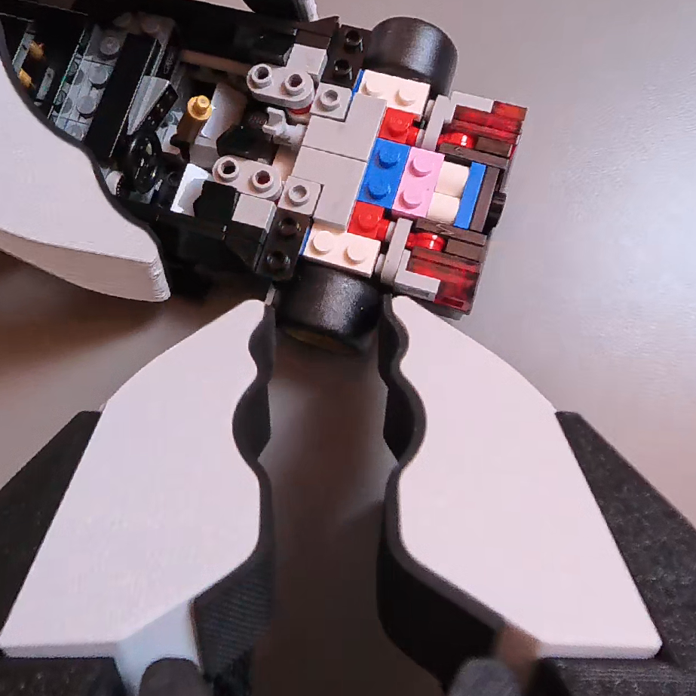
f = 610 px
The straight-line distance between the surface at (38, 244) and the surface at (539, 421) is 9 centimetres.
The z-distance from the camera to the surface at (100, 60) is 15 centimetres.
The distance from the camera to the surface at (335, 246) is 14 centimetres.
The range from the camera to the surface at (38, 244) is 11 centimetres.
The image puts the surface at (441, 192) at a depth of 14 centimetres.
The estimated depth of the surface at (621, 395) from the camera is 15 centimetres.
